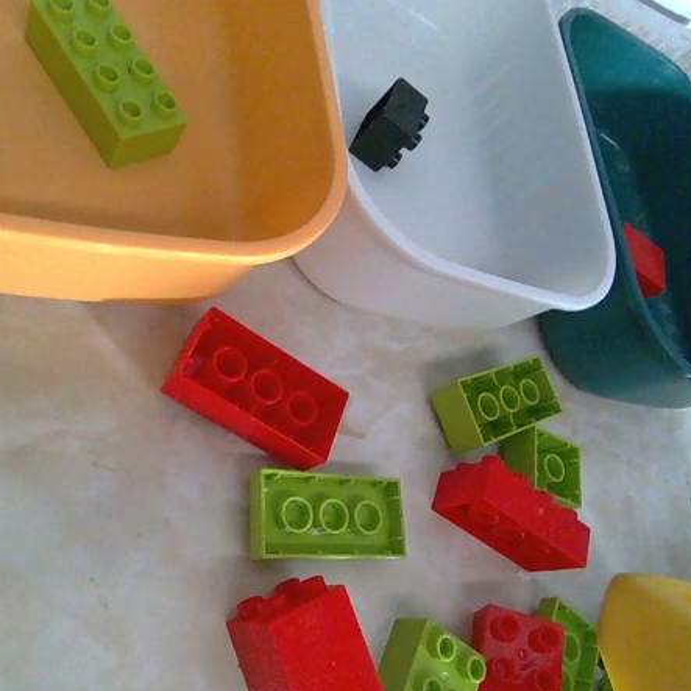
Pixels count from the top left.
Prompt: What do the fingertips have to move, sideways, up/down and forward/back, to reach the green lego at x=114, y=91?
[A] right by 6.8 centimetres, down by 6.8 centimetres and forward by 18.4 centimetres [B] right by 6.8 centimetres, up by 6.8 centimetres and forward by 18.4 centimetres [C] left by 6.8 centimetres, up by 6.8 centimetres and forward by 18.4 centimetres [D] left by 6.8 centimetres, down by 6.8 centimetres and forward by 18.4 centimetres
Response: [C]

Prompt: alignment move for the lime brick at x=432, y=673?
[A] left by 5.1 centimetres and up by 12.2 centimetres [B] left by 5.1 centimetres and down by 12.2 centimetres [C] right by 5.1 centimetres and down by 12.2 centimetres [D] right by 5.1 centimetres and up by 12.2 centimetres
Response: [C]

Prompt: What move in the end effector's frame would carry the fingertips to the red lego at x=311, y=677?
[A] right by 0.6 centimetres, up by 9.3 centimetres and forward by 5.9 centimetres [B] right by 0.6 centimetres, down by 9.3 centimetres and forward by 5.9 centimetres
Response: [B]

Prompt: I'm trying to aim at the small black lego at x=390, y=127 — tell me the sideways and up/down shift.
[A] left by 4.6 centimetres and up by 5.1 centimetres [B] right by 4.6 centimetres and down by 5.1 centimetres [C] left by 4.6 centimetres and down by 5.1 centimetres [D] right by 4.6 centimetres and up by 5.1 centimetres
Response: [D]

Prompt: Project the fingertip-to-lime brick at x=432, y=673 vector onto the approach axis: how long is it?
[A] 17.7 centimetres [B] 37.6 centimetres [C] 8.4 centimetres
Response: [C]

